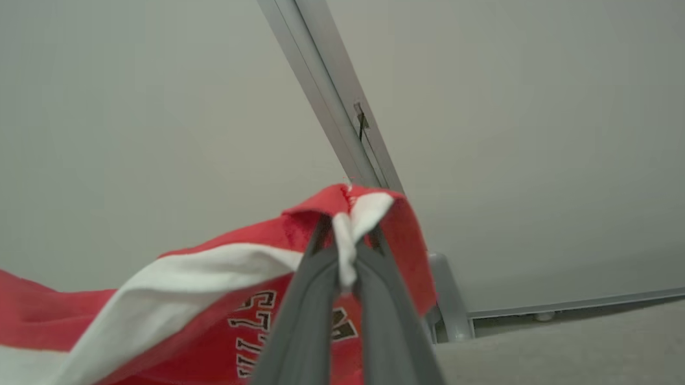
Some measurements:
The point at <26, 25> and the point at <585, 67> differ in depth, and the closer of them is the point at <585, 67>.
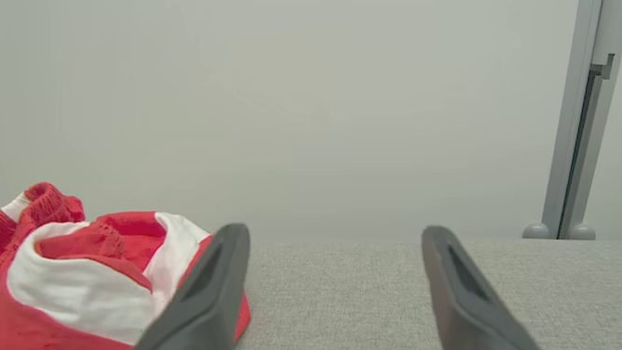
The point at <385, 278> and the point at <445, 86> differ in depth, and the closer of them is the point at <385, 278>.
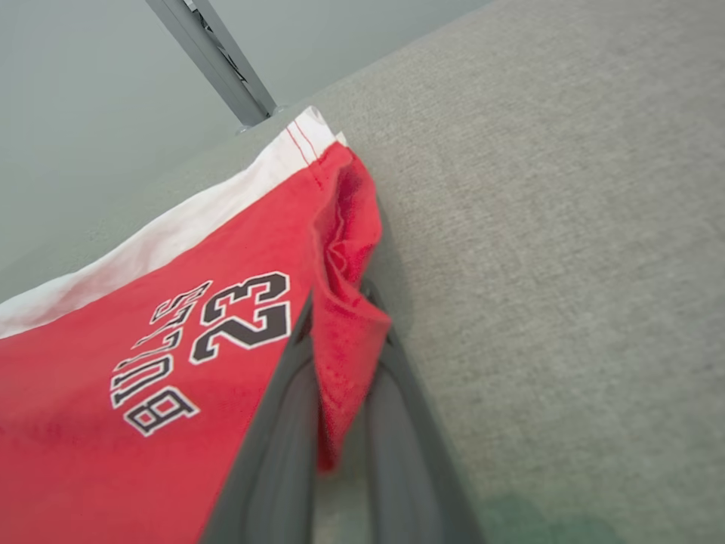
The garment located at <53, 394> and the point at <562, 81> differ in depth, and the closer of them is the garment located at <53, 394>.
